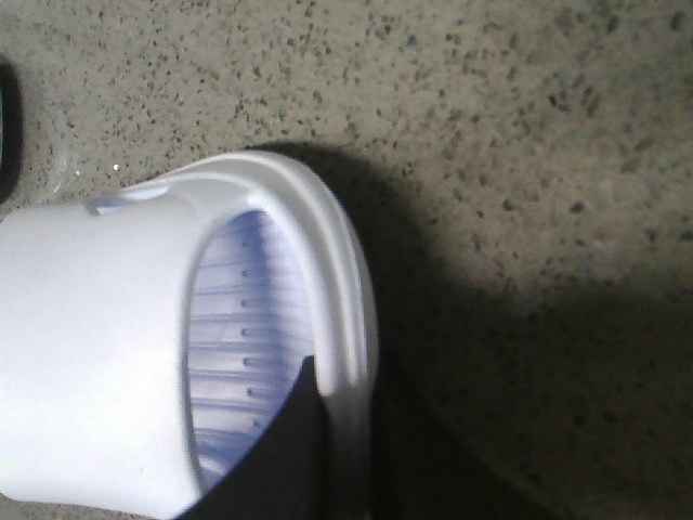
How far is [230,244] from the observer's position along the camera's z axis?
0.486 ft

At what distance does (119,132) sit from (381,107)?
0.420ft

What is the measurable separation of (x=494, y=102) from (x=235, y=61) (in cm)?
8.9

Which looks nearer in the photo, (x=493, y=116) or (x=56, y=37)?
(x=493, y=116)

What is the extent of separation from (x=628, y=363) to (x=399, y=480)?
2.18 inches

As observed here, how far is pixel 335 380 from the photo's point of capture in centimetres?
9.6

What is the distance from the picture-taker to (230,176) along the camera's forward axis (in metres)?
0.13

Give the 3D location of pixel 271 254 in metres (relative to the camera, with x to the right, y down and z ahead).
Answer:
(-0.022, 0.001, 0.144)

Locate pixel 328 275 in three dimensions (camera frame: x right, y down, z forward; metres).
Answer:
(-0.004, 0.005, 0.103)

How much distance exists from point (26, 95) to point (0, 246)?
14.9cm

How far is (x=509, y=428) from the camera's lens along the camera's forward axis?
0.12 metres

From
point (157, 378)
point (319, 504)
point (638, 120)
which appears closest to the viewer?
point (319, 504)

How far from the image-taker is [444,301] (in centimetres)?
12.3

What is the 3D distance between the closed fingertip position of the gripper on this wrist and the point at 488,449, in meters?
0.03

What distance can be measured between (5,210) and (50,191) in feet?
0.18

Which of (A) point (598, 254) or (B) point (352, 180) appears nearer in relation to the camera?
(A) point (598, 254)

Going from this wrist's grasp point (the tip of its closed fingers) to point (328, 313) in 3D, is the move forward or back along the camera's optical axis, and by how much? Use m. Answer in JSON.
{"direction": "back", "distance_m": 0.018}

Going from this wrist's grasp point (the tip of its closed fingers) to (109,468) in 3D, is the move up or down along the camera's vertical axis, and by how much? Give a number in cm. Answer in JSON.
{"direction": "down", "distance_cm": 2.1}

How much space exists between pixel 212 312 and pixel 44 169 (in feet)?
0.52

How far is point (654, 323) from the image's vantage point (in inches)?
3.80

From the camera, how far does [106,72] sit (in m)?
0.22

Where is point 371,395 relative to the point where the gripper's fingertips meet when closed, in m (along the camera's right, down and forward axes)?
(0.003, -0.006, -0.024)

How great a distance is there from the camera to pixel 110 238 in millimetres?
140

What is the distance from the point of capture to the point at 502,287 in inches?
4.50

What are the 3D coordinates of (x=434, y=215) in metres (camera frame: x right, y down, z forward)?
(0.020, -0.008, 0.124)

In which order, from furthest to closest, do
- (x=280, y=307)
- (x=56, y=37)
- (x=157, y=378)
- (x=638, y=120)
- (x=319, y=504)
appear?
(x=56, y=37)
(x=280, y=307)
(x=157, y=378)
(x=638, y=120)
(x=319, y=504)

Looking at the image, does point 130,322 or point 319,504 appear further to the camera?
point 130,322
